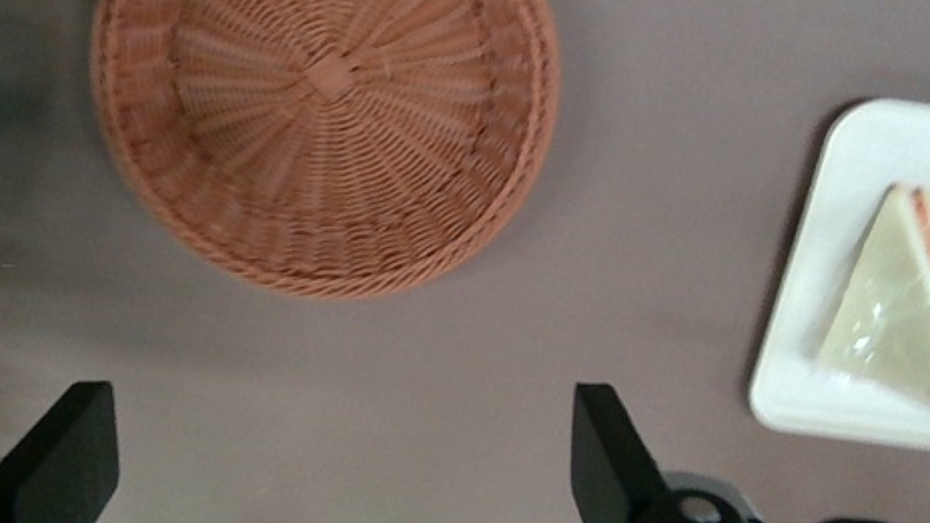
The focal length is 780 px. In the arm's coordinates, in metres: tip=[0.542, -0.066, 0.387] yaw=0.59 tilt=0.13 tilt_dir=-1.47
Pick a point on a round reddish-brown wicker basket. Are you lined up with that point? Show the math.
Round reddish-brown wicker basket: at (325, 47)
Going straight down, the gripper lands at: (420, 70)
Gap right in the picture ≈ -0.063 m
Gap up in the picture ≈ 0.016 m
Picture right, in the arm's axes = (cos(yaw), sin(yaw)) = (cos(0.59), sin(0.59)) = (0.831, 0.556)
Picture up, in the arm's axes = (-sin(yaw), cos(yaw)) = (-0.556, 0.831)
Move = gap right · picture right + gap up · picture up = -0.063 · (0.831, 0.556) + 0.016 · (-0.556, 0.831) = (-0.061, -0.022) m
Target = tip + move = (0.542, -0.066) + (-0.061, -0.022) = (0.481, -0.088) m
Distance to move = √((-0.061)² + (-0.022)²) = 0.065 m
Lined up (within 0.02 m)? 0.065 ≥ 0.02, so no
